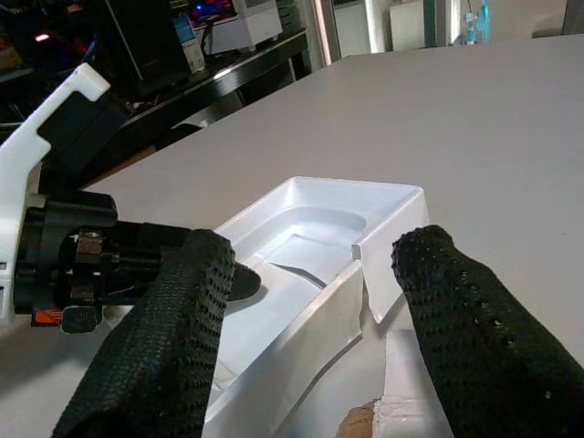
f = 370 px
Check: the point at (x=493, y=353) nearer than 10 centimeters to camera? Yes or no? yes
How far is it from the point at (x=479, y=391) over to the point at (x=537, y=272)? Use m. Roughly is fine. approximately 0.14 meters
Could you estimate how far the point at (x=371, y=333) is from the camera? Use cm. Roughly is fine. approximately 17 centimeters
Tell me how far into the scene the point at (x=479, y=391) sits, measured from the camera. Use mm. approximately 65 millimeters
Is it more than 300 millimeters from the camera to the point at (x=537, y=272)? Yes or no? no
